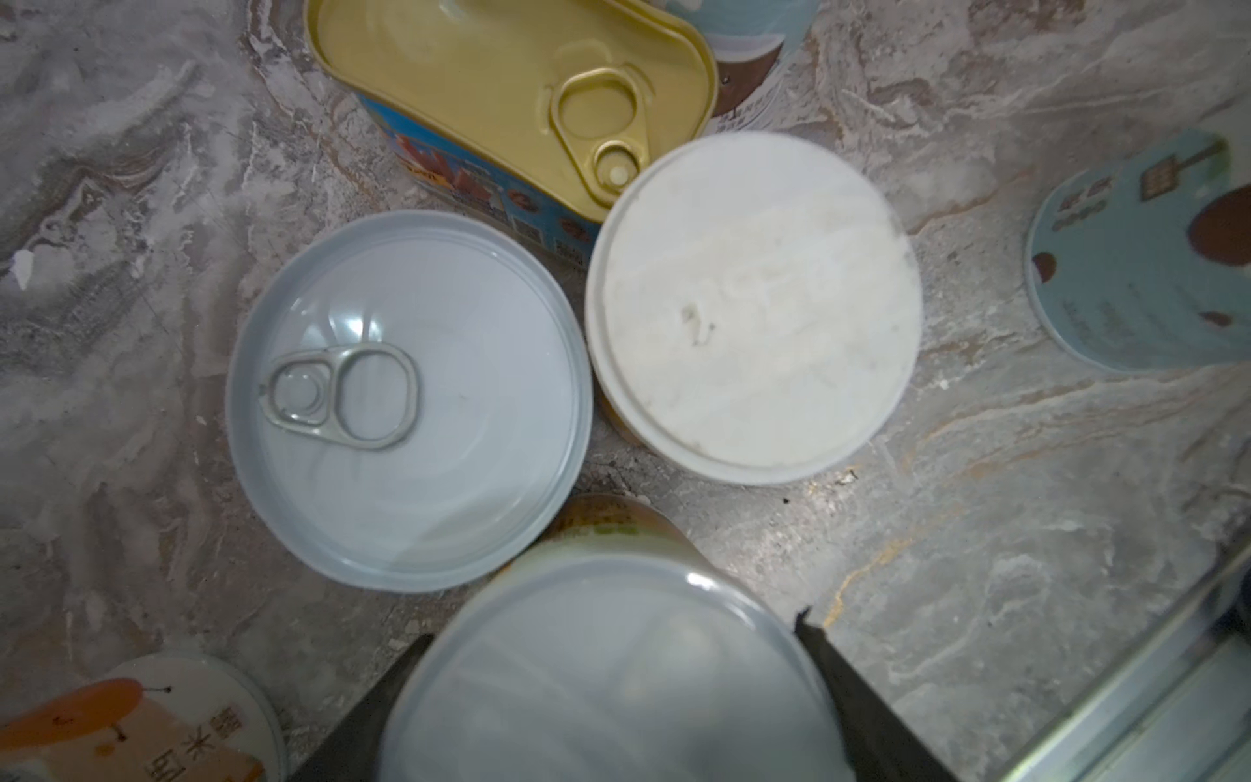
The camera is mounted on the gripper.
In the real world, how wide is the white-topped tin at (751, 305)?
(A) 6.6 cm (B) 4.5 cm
A
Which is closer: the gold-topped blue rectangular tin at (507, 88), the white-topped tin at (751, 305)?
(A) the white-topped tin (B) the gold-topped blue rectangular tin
A
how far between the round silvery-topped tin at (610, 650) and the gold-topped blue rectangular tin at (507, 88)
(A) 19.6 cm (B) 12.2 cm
B
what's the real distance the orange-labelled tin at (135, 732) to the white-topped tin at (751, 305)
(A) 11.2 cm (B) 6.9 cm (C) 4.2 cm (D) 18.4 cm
D
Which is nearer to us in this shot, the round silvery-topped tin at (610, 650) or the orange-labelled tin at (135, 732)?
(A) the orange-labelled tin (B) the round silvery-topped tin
B
